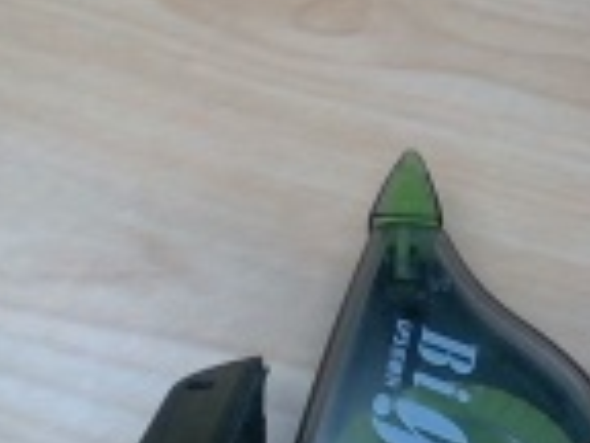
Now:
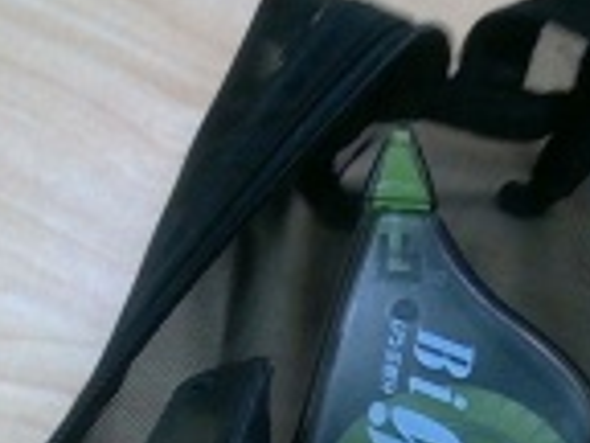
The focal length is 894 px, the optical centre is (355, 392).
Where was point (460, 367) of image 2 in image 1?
moved
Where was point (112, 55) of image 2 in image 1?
out of view
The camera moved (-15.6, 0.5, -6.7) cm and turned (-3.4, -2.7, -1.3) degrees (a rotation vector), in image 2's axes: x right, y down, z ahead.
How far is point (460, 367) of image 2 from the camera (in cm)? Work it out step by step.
In image 1: it moved, so can't triangulate
Estimated depth: about 10.0 cm
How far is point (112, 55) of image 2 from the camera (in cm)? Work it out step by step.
In image 1: out of view, so can't triangulate
Estimated depth: about 22.1 cm
